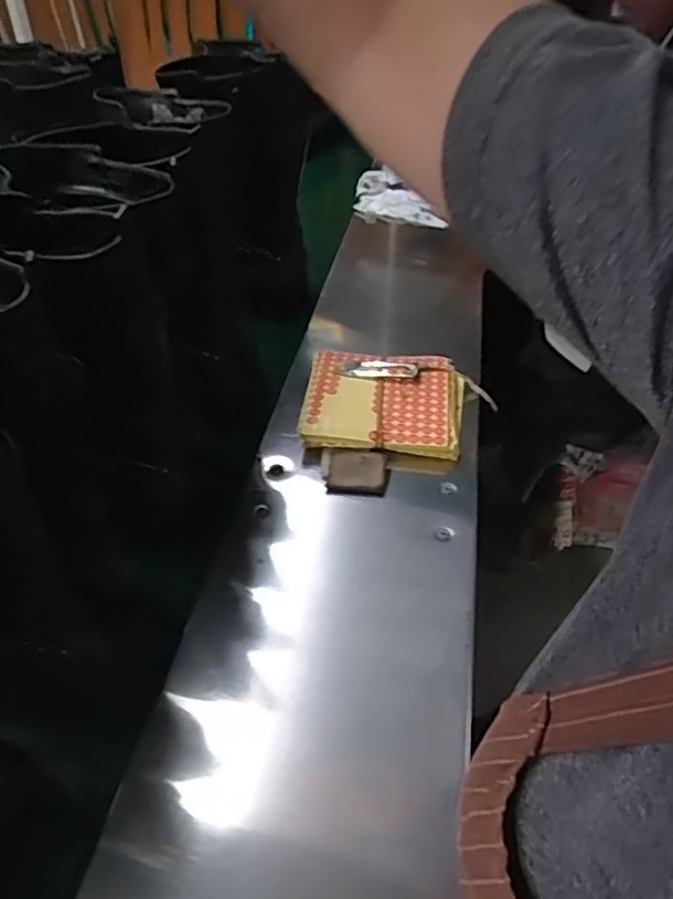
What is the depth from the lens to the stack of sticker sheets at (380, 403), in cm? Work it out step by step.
Edges: (304, 395), (462, 412)
Actual size across the line of sight ≈ 18.8 cm
Size in pixels = √((462 - 304)² + (412 - 395)²) = 159 px
Focal length ≈ 640 px
Distance from the camera = focal length · actual size / size in pixels = 640 · 18.8 / 159 = 75.7 cm
